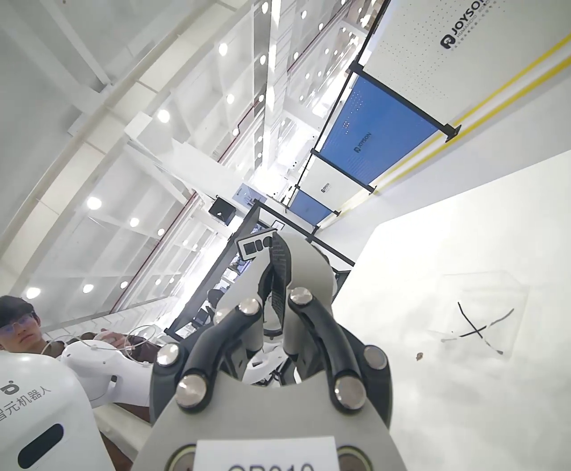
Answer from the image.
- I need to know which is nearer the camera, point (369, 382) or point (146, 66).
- point (369, 382)
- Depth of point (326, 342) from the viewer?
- 69mm
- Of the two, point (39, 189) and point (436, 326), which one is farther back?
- point (39, 189)
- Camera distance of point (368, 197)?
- 3030mm
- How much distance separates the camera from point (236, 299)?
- 93mm
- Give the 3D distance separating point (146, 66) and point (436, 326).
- 3506mm
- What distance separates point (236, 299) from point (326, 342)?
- 42mm
